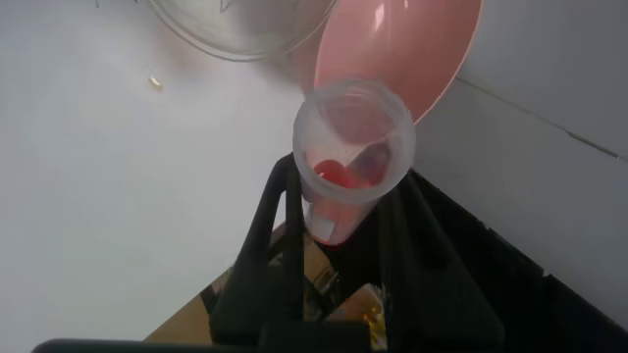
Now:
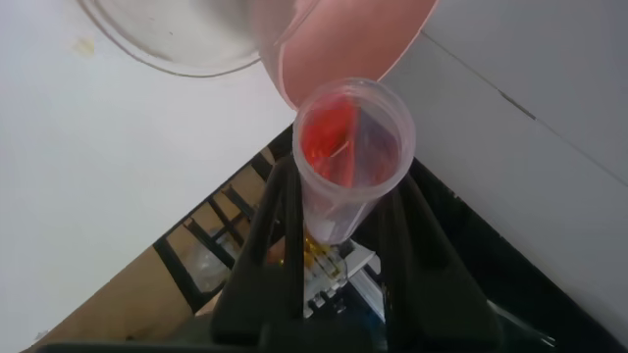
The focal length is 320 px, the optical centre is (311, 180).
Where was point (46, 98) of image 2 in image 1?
[120, 129]
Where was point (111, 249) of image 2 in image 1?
[161, 291]
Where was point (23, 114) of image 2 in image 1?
[101, 142]
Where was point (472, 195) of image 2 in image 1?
[557, 260]
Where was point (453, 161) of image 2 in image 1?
[526, 219]
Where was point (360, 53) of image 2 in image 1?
[401, 92]
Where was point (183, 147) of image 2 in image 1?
[234, 188]
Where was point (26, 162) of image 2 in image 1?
[98, 187]
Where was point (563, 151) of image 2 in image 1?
out of view
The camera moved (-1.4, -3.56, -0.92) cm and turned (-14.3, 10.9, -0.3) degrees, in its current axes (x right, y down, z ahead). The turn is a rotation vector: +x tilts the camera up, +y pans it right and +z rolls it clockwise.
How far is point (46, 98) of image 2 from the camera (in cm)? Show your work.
In image 1: (120, 129)
Lens distortion: small
With the camera's turn undone = (120, 129) rotated by (14.3, -10.9, 0.3) degrees = (4, 24)
Parallax in y = 24 - 98 = -74 px
Pixels from centre = 24 - 180 = -156 px
Depth = (focal length · move down - pixels from centre · move ahead) / parallax = (320 · (-3.56) - (-156) · (-0.92)) / (-74) = (-1139.2 - 143.52) / (-74) = -1282.72 / (-74) = 17.3 cm
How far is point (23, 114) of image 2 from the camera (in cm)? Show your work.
In image 1: (101, 142)
Lens distortion: small
With the camera's turn undone = (101, 142) rotated by (14.3, -10.9, 0.3) degrees = (-20, 40)
Parallax in y = 40 - 114 = -74 px
Pixels from centre = 40 - 180 = -140 px
Depth = (focal length · move down - pixels from centre · move ahead) / parallax = (320 · (-3.56) - (-140) · (-0.92)) / (-74) = (-1139.2 - 128.8) / (-74) = -1268 / (-74) = 17.1 cm
